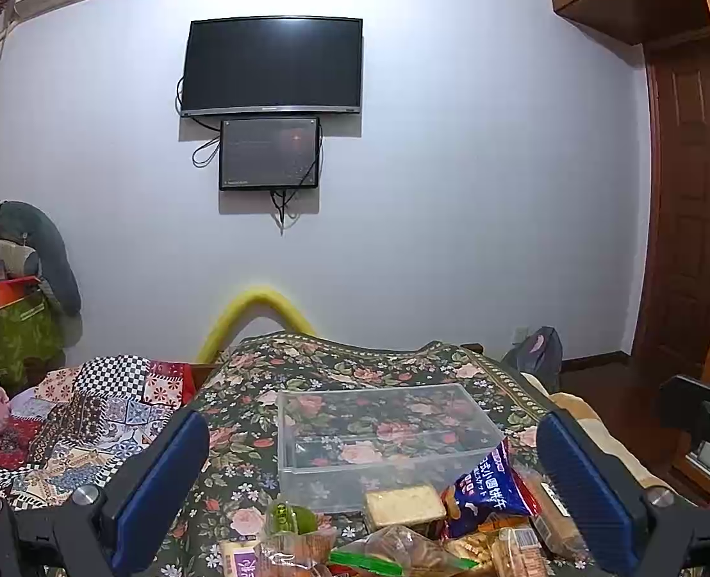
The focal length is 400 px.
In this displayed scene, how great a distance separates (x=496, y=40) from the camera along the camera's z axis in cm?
154.2

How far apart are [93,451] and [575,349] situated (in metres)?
2.285

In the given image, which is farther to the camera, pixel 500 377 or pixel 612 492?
pixel 500 377

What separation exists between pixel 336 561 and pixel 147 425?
2.642 ft

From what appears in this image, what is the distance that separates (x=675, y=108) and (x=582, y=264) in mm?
1125

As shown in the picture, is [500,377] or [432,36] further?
[432,36]

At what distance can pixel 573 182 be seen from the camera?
5.801 ft

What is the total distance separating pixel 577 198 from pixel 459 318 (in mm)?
914

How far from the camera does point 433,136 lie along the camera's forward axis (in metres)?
1.606

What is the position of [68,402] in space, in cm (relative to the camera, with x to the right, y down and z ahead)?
(-79.6, 30.4, 84.0)

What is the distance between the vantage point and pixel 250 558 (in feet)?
0.943

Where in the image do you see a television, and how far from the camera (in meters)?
[269,66], 1.363 meters

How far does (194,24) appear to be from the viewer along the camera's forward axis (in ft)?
4.127

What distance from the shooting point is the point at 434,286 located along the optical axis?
5.762 feet

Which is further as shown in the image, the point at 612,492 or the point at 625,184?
the point at 625,184

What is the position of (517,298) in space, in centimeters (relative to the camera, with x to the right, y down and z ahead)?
(81.0, 4.7, 185.0)

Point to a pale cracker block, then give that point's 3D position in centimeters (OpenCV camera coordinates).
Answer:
[402, 505], at (4.6, 21.6, 34.7)

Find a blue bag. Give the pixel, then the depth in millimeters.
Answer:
(488, 490), 314 millimeters

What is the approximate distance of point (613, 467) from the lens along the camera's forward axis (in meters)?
0.071

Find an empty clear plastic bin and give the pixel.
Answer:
(382,443)

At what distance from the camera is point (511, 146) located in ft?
5.484
